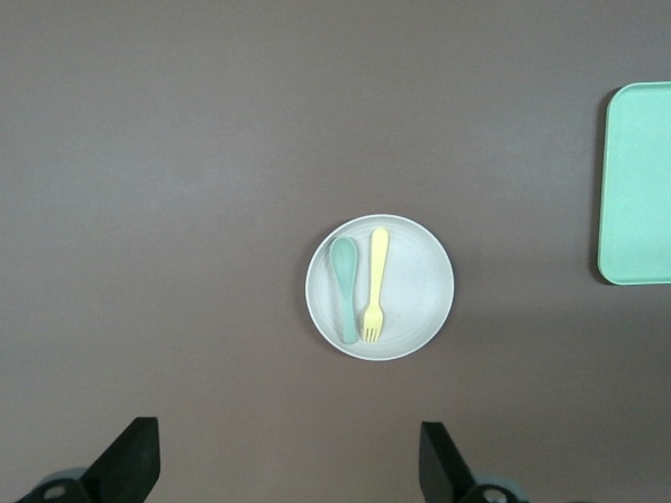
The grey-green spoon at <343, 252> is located 17.4 in from the end effector's fingertips.
